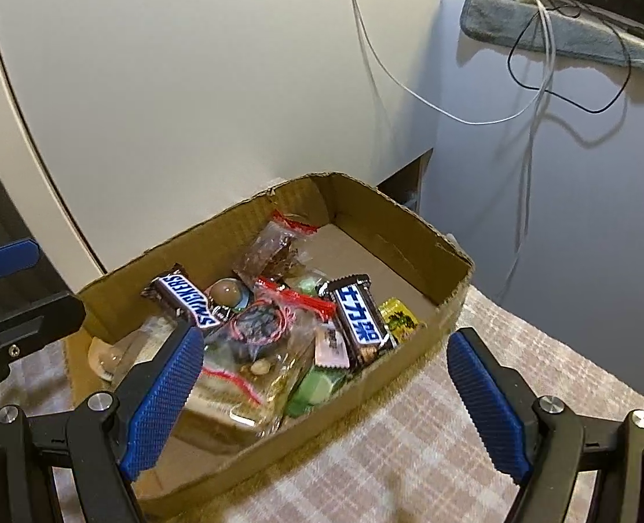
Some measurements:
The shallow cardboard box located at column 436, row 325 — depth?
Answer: Roughly 0.207 m
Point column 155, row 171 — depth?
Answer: Roughly 0.316 m
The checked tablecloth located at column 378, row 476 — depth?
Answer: Roughly 0.188 m
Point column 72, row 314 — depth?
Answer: Roughly 0.122 m
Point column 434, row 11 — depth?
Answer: Roughly 0.468 m
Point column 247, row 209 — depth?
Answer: Roughly 0.289 m
